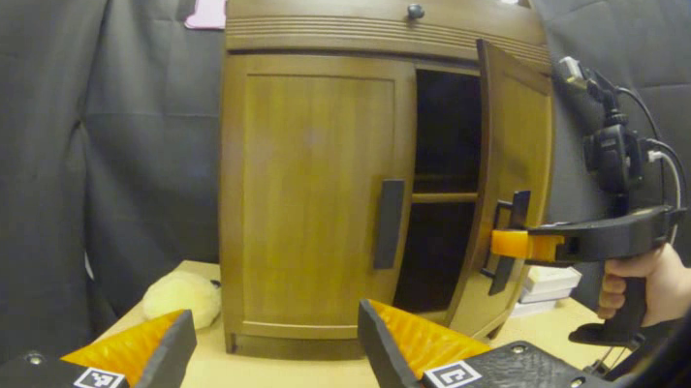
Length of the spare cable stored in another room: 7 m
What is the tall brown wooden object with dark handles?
A cabinet
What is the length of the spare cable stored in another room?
The spare cable is 7 m long.
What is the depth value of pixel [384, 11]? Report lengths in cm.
Depth: 38.8 cm.
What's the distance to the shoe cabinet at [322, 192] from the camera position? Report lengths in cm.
The camera is 43.1 cm from the shoe cabinet at [322, 192].
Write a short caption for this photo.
A gripper opens the door of a wooden cabinet in front of dark curtains.
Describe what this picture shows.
A hand-held gripper with orange fingertips pulls on the handle of a wooden cabinet's partly open right door, while another gripper's fingers show in the foreground.
